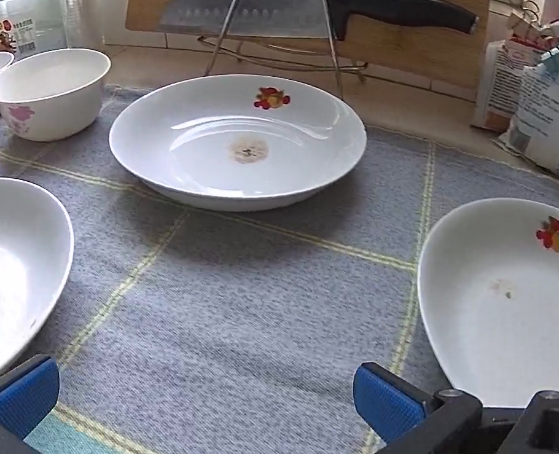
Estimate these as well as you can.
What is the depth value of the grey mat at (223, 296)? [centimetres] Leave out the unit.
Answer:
24.3
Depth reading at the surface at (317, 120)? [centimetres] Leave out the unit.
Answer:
36.1
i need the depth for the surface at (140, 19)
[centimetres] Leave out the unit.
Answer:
42.9
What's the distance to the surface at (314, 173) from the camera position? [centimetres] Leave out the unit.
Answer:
31.4
